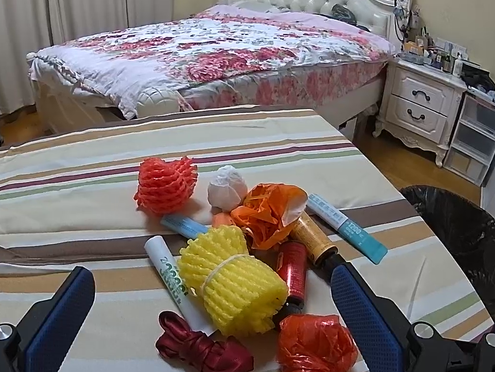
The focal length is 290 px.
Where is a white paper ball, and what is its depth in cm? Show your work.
Location: (228, 187)
Endpoints: (210, 204), (241, 174)
Size in the image = sqrt((241 - 210)^2 + (204 - 174)^2) = 43 px
True size ≈ 3.9 cm
Depth = focal length * true size / size in the image = 290 * 3.9 / 43 = 26.3 cm
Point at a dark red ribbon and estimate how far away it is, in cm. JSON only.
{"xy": [208, 354], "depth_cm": 15.5}
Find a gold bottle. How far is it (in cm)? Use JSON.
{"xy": [313, 242], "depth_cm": 22.3}
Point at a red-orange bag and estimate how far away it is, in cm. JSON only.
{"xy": [308, 369], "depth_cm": 13.2}
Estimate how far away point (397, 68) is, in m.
1.409
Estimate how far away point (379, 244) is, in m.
0.234
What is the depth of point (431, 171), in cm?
141.3
